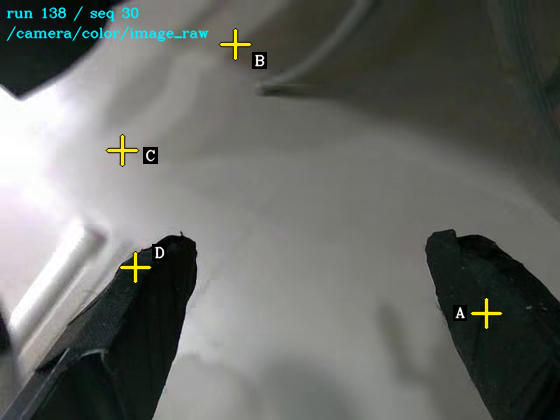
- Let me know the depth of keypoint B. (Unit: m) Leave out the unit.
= 0.837
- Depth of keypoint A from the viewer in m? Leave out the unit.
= 0.073
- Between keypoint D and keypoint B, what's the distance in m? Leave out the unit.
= 0.860
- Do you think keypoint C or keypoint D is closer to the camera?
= keypoint D
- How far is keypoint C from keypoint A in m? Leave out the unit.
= 0.834
